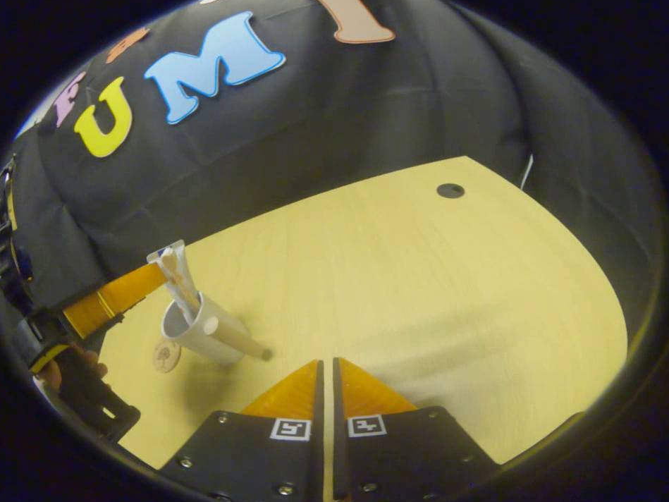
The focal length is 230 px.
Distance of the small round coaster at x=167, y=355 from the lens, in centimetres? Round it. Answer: It's about 28 centimetres away.
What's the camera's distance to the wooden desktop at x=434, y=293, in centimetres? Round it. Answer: Close to 25 centimetres.
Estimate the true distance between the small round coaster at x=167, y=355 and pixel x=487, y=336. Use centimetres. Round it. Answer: They're about 47 centimetres apart.
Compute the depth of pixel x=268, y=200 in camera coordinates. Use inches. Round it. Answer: Around 24 inches.
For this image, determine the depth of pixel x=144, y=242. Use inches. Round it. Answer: That's 27 inches.
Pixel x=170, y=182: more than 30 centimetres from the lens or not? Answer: Yes.
